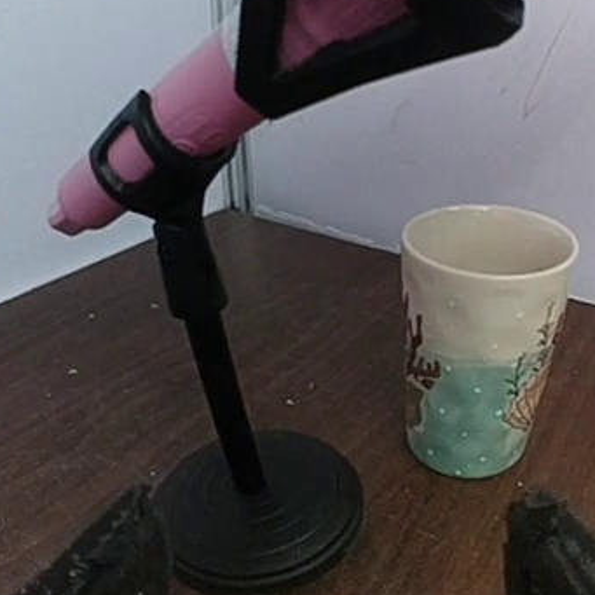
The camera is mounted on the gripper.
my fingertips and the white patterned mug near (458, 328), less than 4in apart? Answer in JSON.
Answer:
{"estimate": false}
